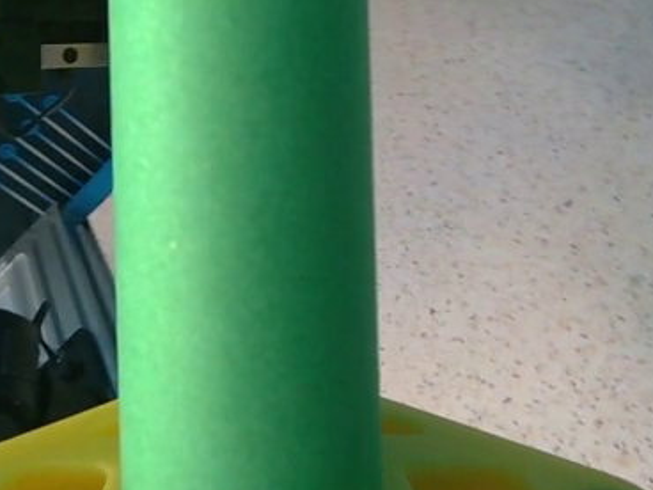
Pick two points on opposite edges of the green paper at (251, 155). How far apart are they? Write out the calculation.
Real size ≈ 1.9 cm
Endpoints: (117, 159), (370, 153)
Apparent size = √((370 − 117)² + (159 − 153)²) = 253 px
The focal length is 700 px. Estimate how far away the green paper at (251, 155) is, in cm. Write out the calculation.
Depth = focal length × real size ÷ apparent size = 700 × 1.9 ÷ 253 = 5.3 cm
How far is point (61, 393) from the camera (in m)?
0.53
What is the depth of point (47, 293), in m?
0.72
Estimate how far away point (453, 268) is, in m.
0.44
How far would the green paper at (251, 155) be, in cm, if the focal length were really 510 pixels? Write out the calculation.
Depth = focal length × real size ÷ apparent size = 510 × 1.9 ÷ 253 = 3.8 cm
